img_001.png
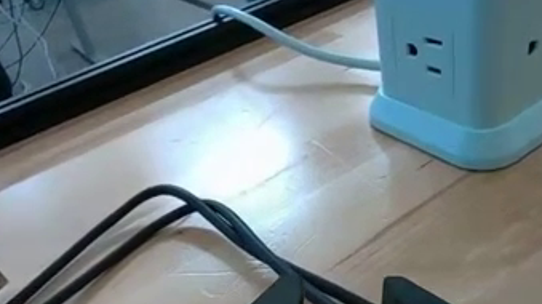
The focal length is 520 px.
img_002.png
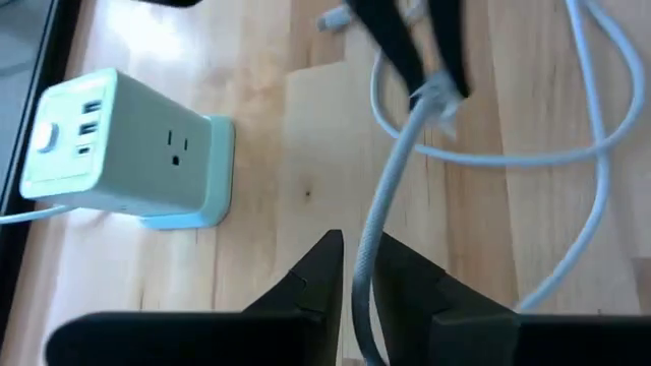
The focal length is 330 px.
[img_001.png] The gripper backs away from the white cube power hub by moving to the left.
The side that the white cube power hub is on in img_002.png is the left.
